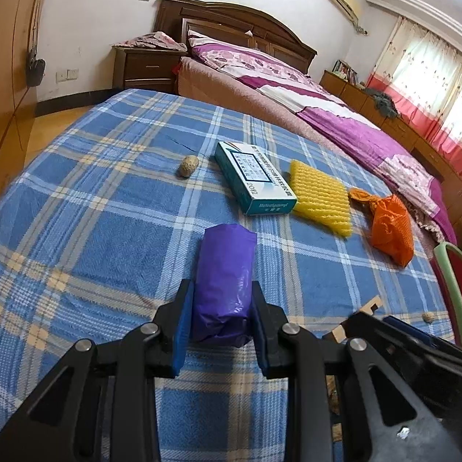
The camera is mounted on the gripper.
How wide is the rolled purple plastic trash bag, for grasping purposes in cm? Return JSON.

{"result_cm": 3.0}

